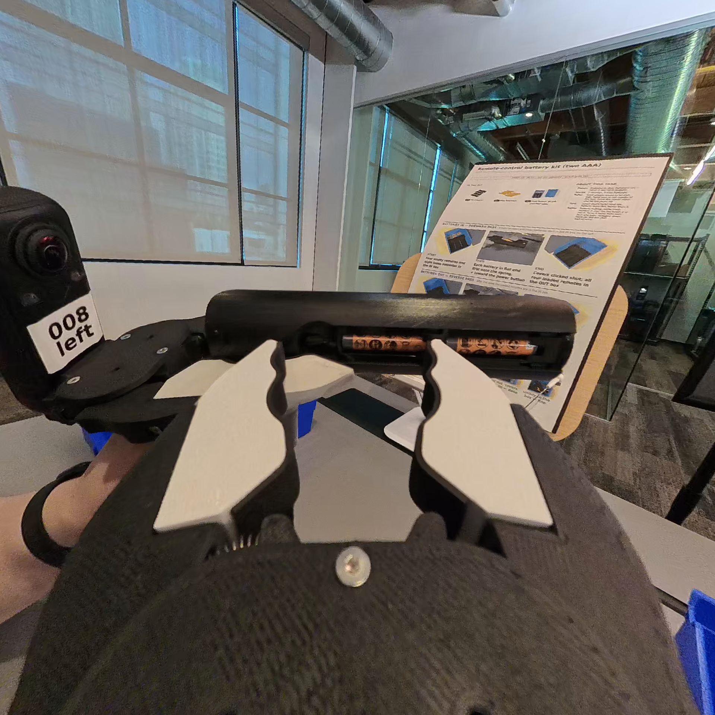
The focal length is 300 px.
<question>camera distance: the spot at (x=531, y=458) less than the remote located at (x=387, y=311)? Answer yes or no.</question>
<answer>yes</answer>
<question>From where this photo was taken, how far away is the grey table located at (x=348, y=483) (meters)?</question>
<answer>0.459 meters</answer>
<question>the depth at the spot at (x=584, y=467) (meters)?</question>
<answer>1.747 meters</answer>
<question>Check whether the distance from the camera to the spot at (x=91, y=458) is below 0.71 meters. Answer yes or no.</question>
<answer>yes</answer>
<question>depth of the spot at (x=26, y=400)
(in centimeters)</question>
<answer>15.4 centimeters</answer>
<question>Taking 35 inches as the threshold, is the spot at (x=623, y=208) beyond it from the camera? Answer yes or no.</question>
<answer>no</answer>
